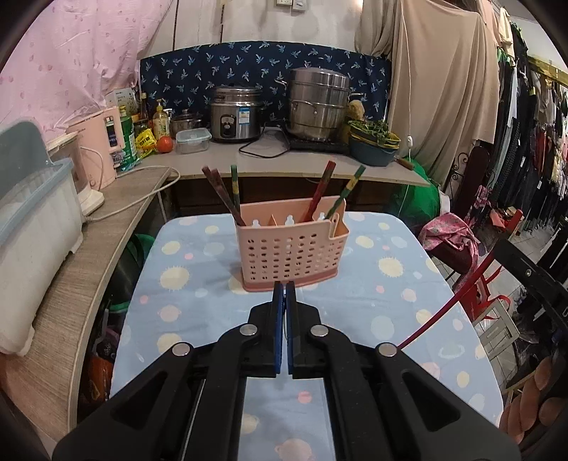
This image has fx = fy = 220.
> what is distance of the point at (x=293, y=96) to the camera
about 80cm
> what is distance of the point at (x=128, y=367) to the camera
about 23cm
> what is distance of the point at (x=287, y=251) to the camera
about 34cm
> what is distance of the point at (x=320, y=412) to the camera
about 22cm
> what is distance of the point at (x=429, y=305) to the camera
about 36cm
